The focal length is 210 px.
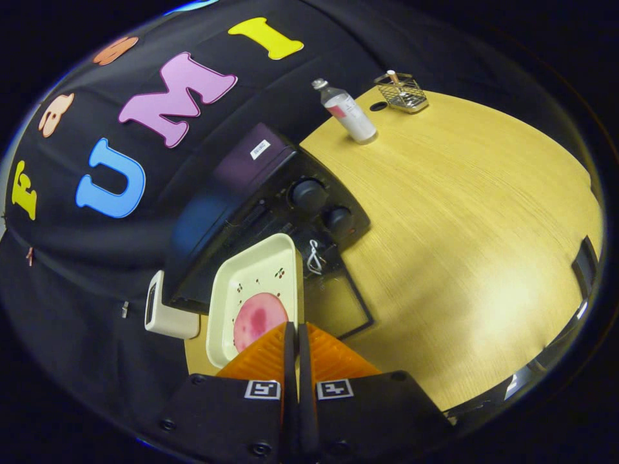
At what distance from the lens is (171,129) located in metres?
0.526

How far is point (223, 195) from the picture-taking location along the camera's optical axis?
26.6 cm

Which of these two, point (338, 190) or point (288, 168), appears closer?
point (288, 168)

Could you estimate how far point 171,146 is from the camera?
0.561m

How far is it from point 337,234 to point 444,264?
0.509 feet

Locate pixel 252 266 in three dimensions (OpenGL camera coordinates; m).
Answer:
(-0.060, -0.042, -0.215)

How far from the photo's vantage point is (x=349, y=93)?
0.680m

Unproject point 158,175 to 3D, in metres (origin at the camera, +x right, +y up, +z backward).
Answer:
(-0.538, 0.243, -0.595)

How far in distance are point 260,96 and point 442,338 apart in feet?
2.804

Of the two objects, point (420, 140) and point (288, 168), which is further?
point (420, 140)

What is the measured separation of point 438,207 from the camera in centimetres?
26.9

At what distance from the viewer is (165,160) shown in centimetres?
57.9

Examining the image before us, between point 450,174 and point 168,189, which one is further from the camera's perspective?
point 168,189

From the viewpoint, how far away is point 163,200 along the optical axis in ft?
2.134

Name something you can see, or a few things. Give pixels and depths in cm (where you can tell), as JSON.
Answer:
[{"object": "small wire basket", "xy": [402, 92]}, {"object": "black toaster oven", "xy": [256, 187], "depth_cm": 21.1}, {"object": "cream tray", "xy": [263, 267]}, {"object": "wooden table", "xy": [456, 225], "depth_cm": 23.8}, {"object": "plastic bottle", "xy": [350, 115], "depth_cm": 37.2}]

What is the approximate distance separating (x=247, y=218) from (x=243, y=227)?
1.3cm

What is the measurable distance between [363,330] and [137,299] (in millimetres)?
970

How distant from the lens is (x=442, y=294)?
210 millimetres
